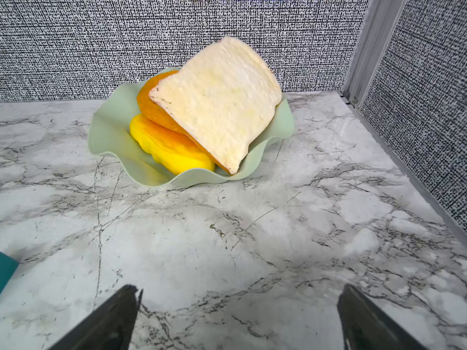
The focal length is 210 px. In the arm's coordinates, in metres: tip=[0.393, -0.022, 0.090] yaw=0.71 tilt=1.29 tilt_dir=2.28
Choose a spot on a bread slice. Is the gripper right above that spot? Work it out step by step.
Bread slice: at (222, 96)
Going straight down, the gripper lands at: (241, 343)
Error right in the image ~ -0.018 m
Error up in the image ~ 0.171 m
Image right, in the arm's axes = (cos(yaw), sin(yaw)) = (cos(0.71), sin(0.71)) = (0.758, 0.652)
Image up, in the arm's axes = (-sin(yaw), cos(yaw)) = (-0.652, 0.758)
Move = error right * image right + error up * image up = -0.018 * (0.758, 0.652) + 0.171 * (-0.652, 0.758) = (-0.125, 0.118) m
Target = tip + move = (0.393, -0.022) + (-0.125, 0.118) = (0.268, 0.096) m
Distance to move = sqrt((-0.125)**2 + 0.118**2) = 0.172 m
Lined up (within 0.02 m)? 0.172 >= 0.02, so no
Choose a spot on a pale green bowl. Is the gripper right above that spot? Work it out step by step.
Pale green bowl: at (110, 140)
Going straight down, the gripper lands at: (241, 343)
Error right in the image ~ -0.136 m
Error up in the image ~ 0.153 m
Image right, in the arm's axes = (cos(yaw), sin(yaw)) = (cos(0.71), sin(0.71)) = (0.758, 0.652)
Image up, in the arm's axes = (-sin(yaw), cos(yaw)) = (-0.652, 0.758)
Move = error right * image right + error up * image up = -0.136 * (0.758, 0.652) + 0.153 * (-0.652, 0.758) = (-0.203, 0.027) m
Target = tip + move = (0.393, -0.022) + (-0.203, 0.027) = (0.190, 0.005) m
Distance to move = sqrt((-0.203)**2 + 0.027**2) = 0.205 m
Lined up (within 0.02 m)? 0.205 >= 0.02, so no
